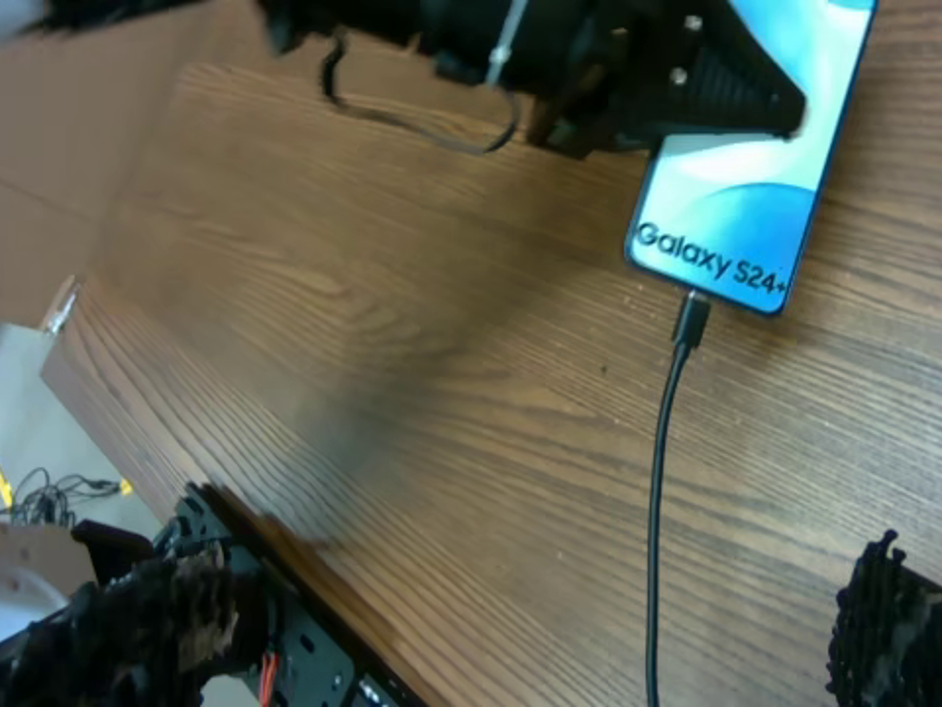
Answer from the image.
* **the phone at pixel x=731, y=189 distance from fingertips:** 0.20 m
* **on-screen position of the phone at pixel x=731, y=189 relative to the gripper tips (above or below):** above
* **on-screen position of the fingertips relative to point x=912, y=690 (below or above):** above
